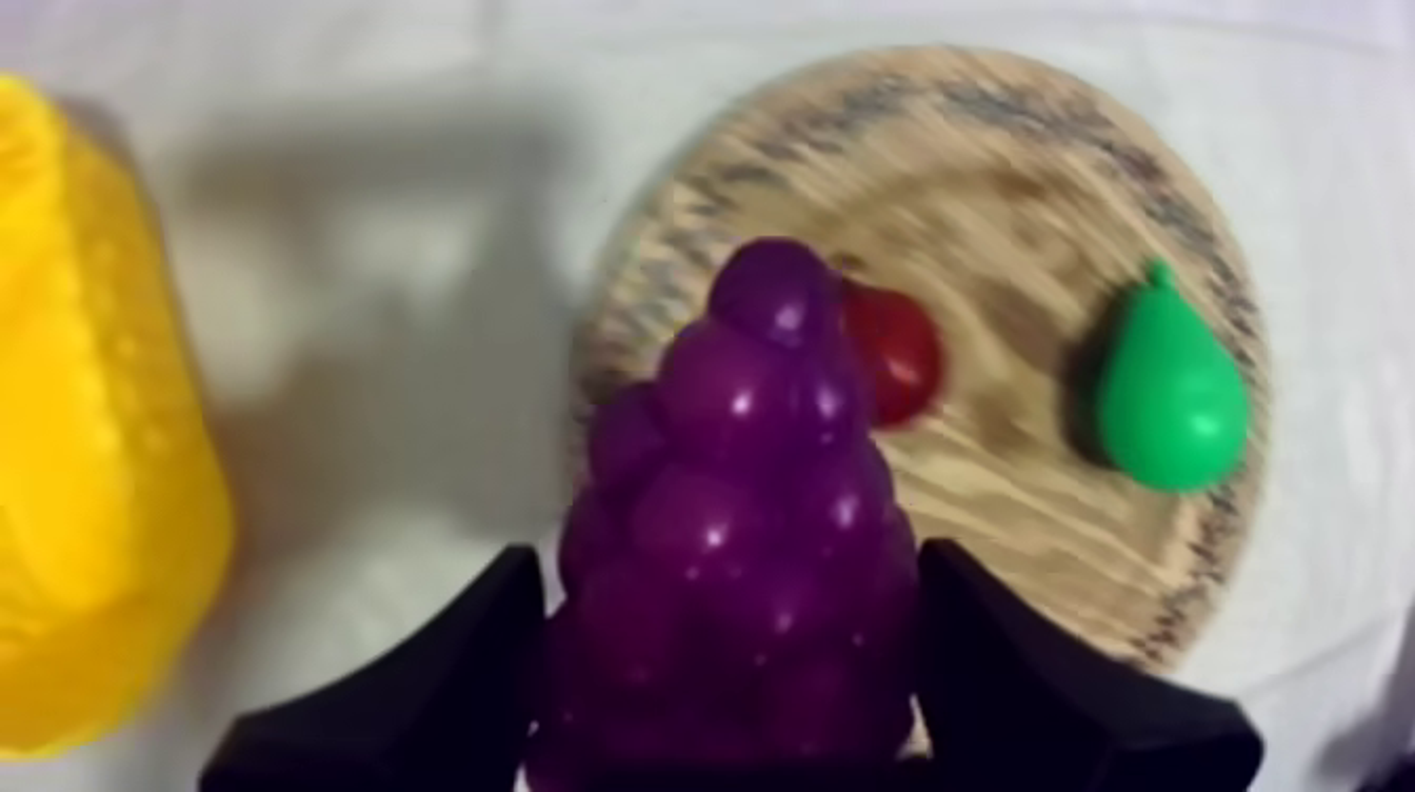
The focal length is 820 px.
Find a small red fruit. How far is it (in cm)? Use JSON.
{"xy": [900, 354], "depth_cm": 27.2}
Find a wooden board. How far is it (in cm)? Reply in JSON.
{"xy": [1011, 211], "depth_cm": 31.7}
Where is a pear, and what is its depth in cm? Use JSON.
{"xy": [1165, 401], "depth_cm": 27.7}
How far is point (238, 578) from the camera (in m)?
0.303
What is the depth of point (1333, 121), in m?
0.332
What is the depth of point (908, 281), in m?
0.317
